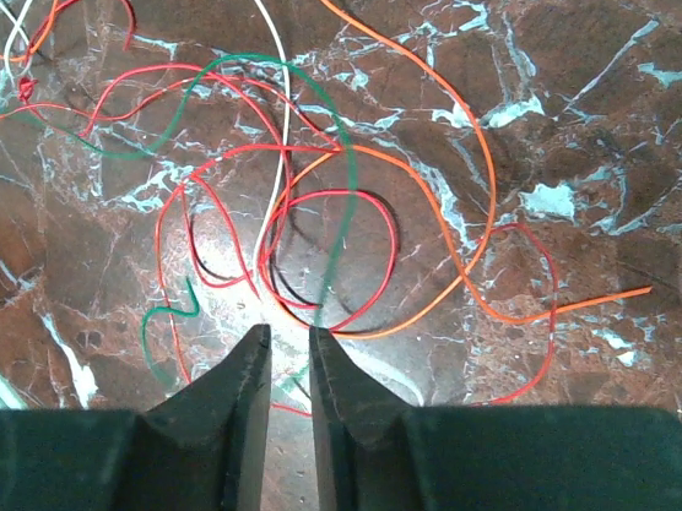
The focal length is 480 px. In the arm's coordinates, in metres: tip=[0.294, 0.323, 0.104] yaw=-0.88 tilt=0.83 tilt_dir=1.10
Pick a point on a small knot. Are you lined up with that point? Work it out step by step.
Small knot: at (26, 83)
Where the gripper would land if lowered straight down: (356, 288)
Gap right in the picture ≈ -0.208 m
Gap up in the picture ≈ 0.114 m
Picture right, in the arm's axes = (cos(yaw), sin(yaw)) = (cos(-0.88), sin(-0.88)) = (0.637, -0.771)
Picture up, in the arm's axes = (-sin(yaw), cos(yaw)) = (0.771, 0.637)
Move = gap right × picture right + gap up × picture up = -0.208 × (0.637, -0.771) + 0.114 × (0.771, 0.637) = (-0.045, 0.233) m
Goal = tip + move = (0.294, 0.323) + (-0.045, 0.233) = (0.249, 0.556) m
Length of the move = √((-0.045)² + 0.233²) = 0.237 m
Lined up (within 0.02 m)? 0.237 ≥ 0.02, so no
